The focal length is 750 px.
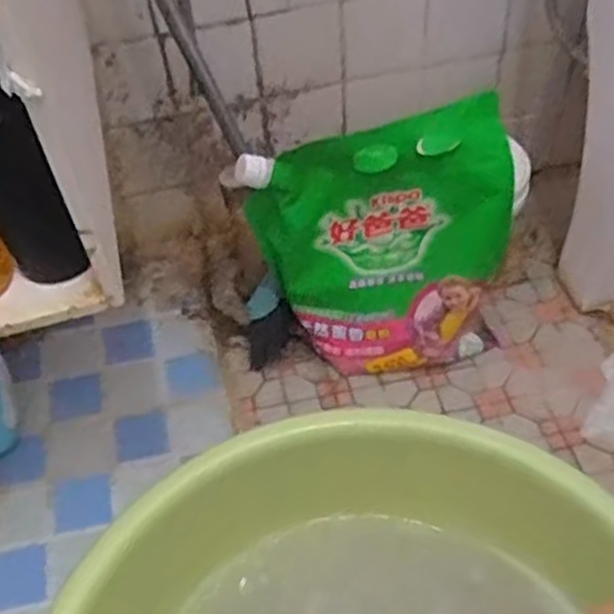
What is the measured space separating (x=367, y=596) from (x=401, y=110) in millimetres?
746

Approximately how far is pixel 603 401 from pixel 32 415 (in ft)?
2.348

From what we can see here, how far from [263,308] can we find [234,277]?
4.20 inches

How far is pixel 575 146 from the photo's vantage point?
45.11 inches

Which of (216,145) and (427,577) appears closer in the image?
(427,577)

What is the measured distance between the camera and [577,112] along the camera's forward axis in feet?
3.630

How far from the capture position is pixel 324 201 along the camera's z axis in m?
0.818

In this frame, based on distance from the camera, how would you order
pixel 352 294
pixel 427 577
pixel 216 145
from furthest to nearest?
pixel 216 145 > pixel 352 294 > pixel 427 577

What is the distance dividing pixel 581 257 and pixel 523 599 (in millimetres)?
569

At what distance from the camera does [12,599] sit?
0.762 meters

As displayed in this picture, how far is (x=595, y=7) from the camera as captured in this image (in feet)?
2.495

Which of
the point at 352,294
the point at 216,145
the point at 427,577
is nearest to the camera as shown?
the point at 427,577

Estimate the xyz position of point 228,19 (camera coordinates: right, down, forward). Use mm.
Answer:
(-90, -327, 894)

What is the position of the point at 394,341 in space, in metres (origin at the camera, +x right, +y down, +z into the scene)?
(0.105, 0.044, 0.911)

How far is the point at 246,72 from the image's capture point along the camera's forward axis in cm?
95.4

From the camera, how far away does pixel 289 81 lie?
984 mm

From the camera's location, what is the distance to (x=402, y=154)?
772 mm

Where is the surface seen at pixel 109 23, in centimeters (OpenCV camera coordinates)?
(-22.2, -31.7, 87.7)

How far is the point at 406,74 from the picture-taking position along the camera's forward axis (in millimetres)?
1047

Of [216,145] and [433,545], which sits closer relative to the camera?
[433,545]

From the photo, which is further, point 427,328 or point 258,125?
point 258,125

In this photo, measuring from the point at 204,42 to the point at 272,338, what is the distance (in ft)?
1.204

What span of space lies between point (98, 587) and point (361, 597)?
0.618 ft
